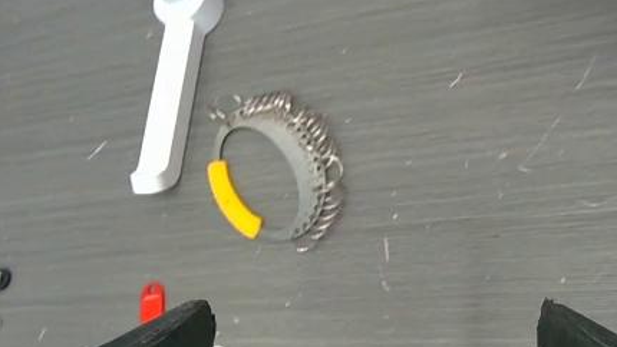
### What's the left-right separation from the fingertips to the red-tagged key located at (154, 293)?
Left by 18.4 cm

### Forward distance along the gripper's axis, fingertips to the red-tagged key located at (154, 293)?
About 18.3 cm

